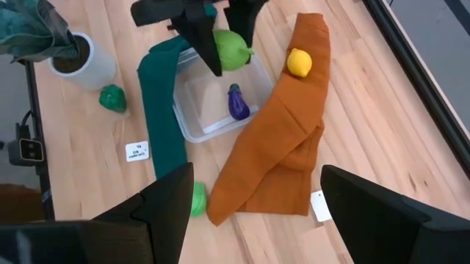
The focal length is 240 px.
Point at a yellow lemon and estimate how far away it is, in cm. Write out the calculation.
Position in the image: (299, 61)
Edges: (287, 59), (311, 67)
Size in the image = √((311 − 287)² + (67 − 59)²) = 25 px
True size ≈ 4.6 cm
Depth = focal length × true size / size in the image = 240 × 4.6 / 25 = 44.2 cm
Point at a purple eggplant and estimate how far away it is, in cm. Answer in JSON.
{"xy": [237, 103], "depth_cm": 43.3}
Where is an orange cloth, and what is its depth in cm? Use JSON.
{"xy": [283, 132], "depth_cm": 38.8}
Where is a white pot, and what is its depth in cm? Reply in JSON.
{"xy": [77, 59], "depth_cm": 45.1}
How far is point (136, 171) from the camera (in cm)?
46.3
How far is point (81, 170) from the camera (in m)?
0.475
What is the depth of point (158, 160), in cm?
43.5
